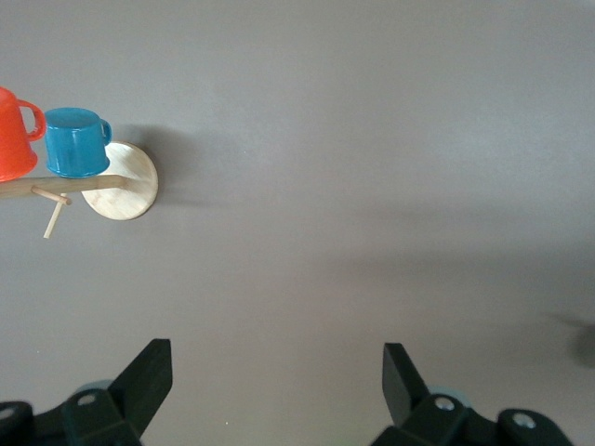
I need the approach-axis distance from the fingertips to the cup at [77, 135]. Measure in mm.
287mm
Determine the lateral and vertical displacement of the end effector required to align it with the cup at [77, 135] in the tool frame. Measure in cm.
left 26.3cm, up 15.0cm
